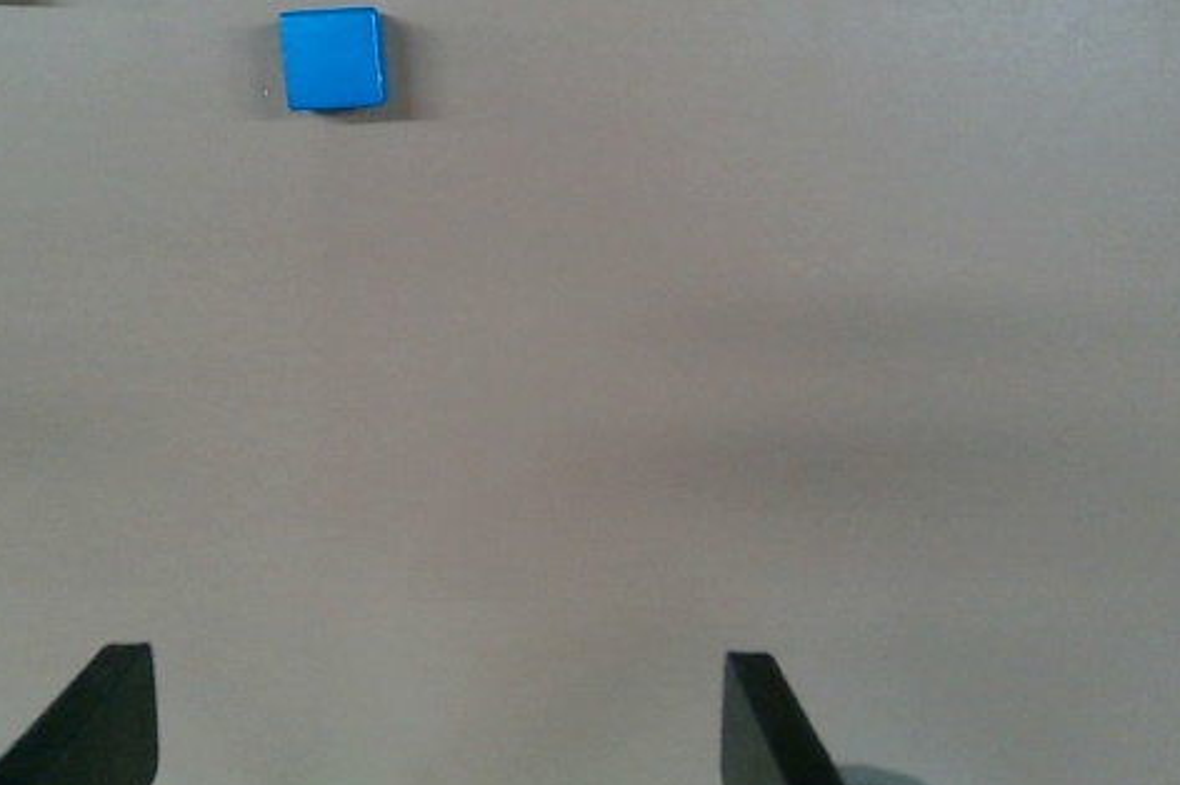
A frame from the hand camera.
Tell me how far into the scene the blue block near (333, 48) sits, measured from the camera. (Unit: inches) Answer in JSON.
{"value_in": 19.3}
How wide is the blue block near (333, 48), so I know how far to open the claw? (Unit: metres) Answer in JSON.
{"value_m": 0.051}
